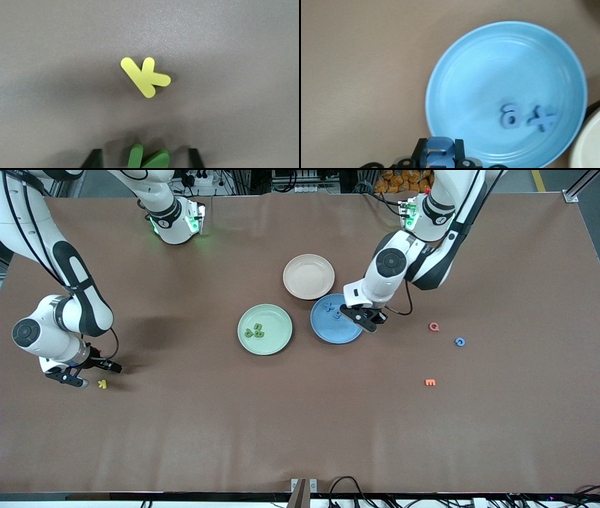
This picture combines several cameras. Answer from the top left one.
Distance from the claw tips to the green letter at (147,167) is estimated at 12 mm.
